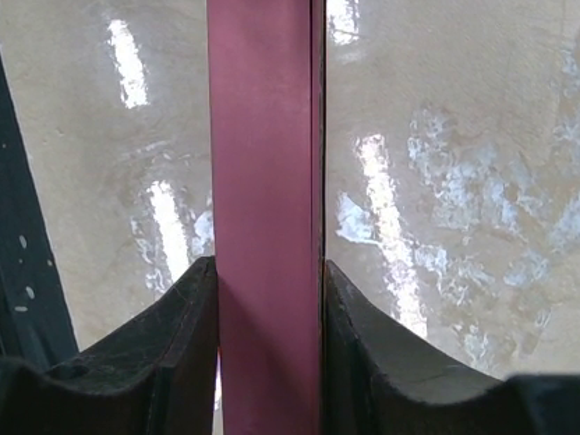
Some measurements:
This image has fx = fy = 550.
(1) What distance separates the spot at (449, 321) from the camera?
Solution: 25.8 cm
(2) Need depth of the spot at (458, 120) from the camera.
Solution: 25.1 cm
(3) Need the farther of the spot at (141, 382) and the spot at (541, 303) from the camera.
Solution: the spot at (541, 303)
